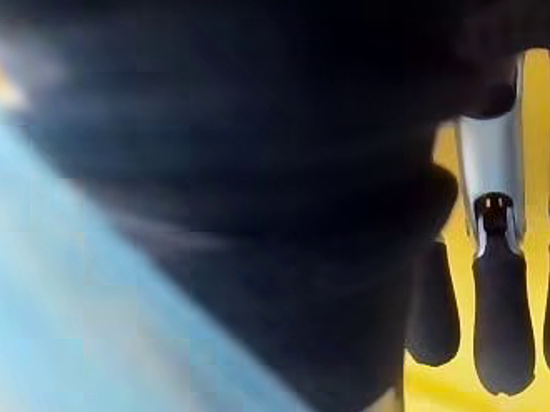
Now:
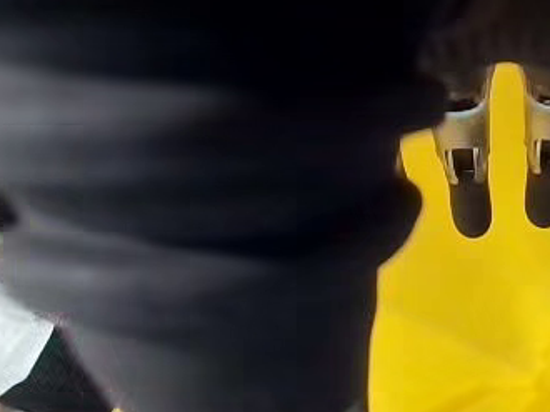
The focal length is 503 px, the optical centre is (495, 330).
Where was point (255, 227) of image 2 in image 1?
on the gripper
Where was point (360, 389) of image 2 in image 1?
on the gripper
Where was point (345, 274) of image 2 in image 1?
on the gripper
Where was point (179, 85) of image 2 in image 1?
on the gripper
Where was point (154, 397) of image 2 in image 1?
on the gripper
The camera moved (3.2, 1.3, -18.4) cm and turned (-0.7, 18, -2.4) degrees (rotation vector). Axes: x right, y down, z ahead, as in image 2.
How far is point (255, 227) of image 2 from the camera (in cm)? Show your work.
Match in image 1: it moves with the camera, so can't triangulate
Depth by eye: about 5.0 cm
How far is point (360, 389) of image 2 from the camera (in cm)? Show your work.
Match in image 1: it moves with the camera, so can't triangulate
Depth by eye: about 7.8 cm
